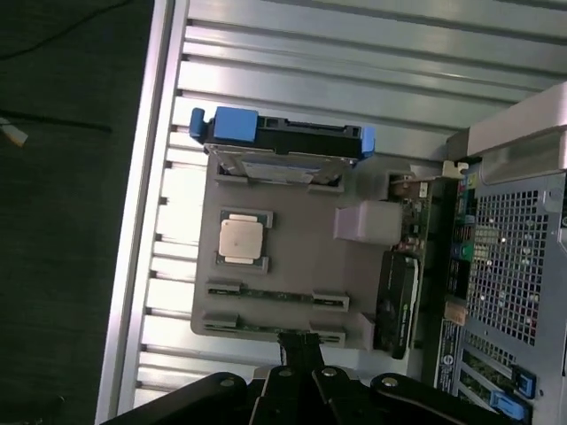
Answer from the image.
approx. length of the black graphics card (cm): 9
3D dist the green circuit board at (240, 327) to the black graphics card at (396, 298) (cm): 16
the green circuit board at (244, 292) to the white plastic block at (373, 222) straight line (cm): 18
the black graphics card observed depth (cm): 31
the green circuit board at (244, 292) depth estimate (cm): 36
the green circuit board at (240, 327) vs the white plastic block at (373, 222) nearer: white plastic block
